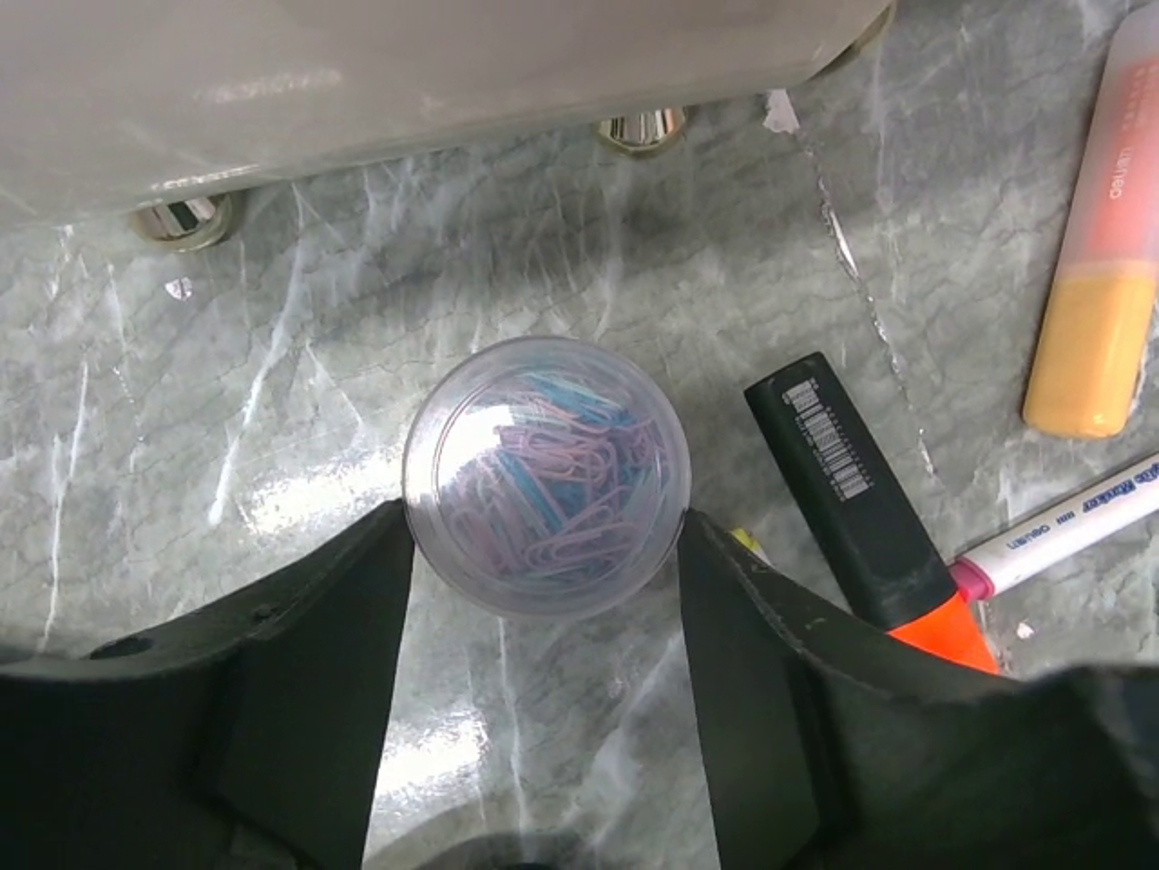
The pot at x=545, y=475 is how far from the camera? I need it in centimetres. 14.4 centimetres
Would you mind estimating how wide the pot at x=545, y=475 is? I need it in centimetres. 6.0 centimetres
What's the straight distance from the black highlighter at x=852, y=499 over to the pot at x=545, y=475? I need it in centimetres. 8.8 centimetres
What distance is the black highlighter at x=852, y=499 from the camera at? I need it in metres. 0.184 metres
